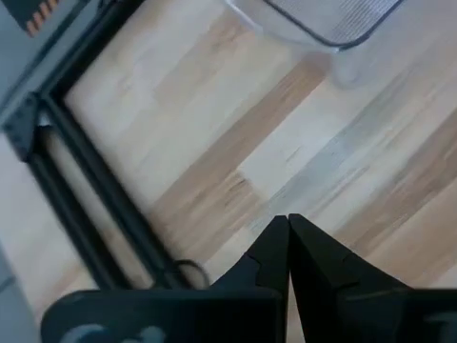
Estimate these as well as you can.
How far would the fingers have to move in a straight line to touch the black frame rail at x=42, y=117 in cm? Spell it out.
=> thirty-seven centimetres
